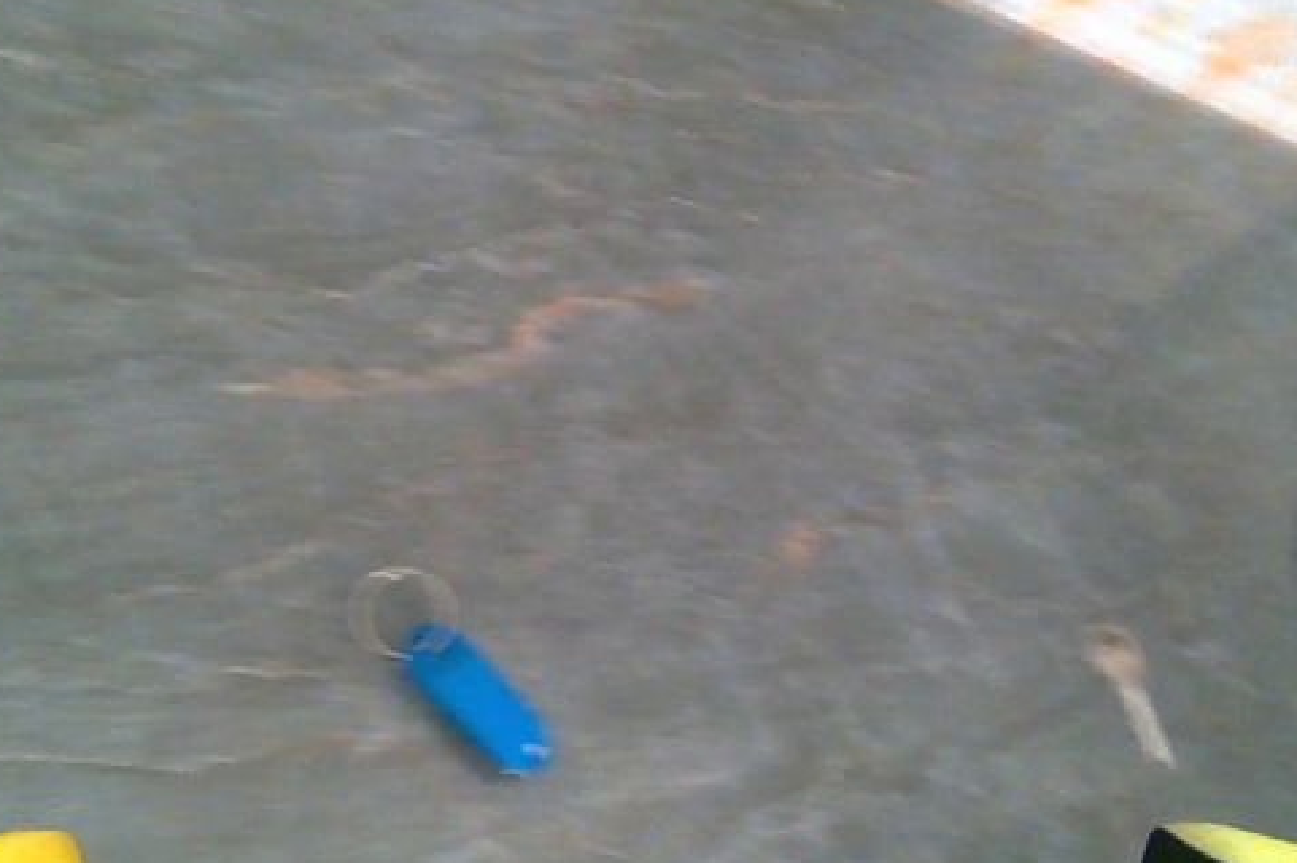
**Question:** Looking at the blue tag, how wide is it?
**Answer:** I'd estimate 1.7 cm.

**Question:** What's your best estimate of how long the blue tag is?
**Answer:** 4.9 cm end to end.

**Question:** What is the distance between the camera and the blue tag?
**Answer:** About 27.3 cm from the camera.

